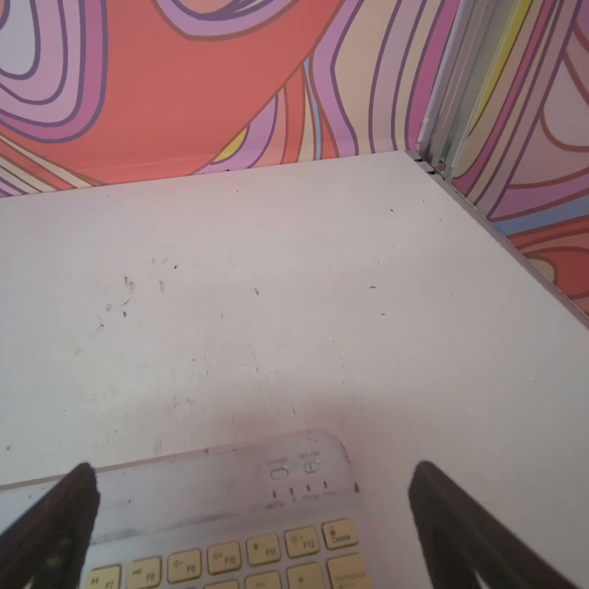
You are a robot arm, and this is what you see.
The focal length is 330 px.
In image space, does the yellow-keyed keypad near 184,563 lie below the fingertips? Yes.
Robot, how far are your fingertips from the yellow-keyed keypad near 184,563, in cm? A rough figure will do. 8
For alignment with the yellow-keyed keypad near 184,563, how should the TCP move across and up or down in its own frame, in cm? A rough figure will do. 3 to the left, then 7 down
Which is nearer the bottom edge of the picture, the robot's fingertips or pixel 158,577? Pixel 158,577.
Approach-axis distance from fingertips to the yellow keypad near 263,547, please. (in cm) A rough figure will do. 2
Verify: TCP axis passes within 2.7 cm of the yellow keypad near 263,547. No.
